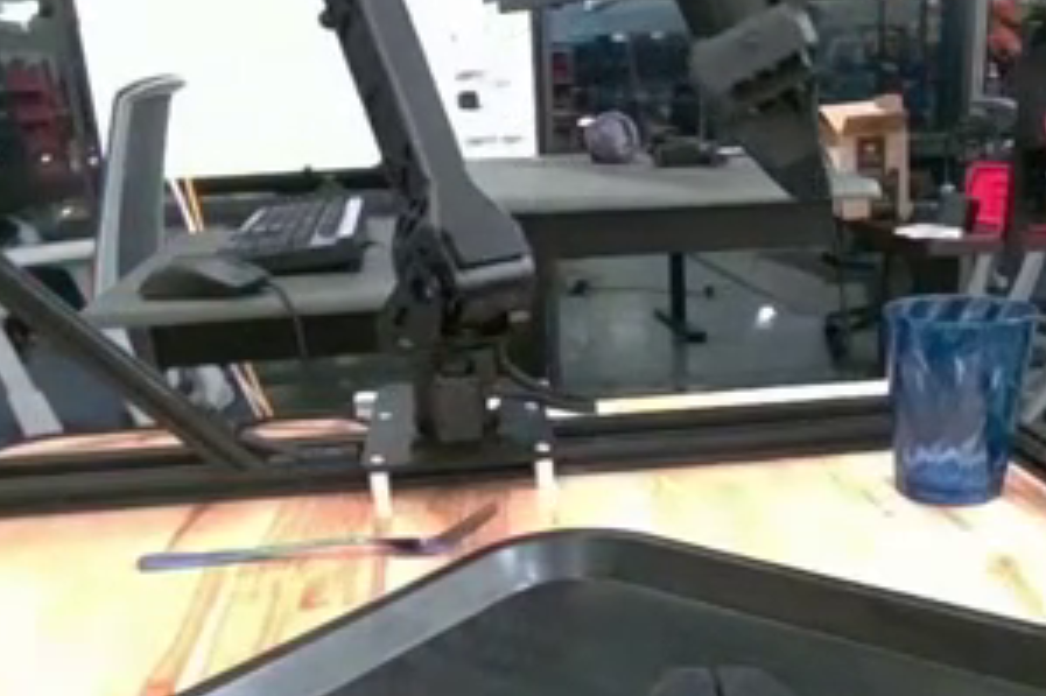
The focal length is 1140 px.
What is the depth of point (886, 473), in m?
0.743
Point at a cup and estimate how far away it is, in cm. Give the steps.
Position in the image: (956, 330)
Edges: (960, 295), (960, 501)
Apparent size = 501 − 295 = 206 px
True size ≈ 12.3 cm
Distance from the camera = focal length × true size ÷ apparent size = 1140 × 12.3 ÷ 206 = 68.1 cm
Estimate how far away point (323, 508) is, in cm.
71.5
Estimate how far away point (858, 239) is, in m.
2.578
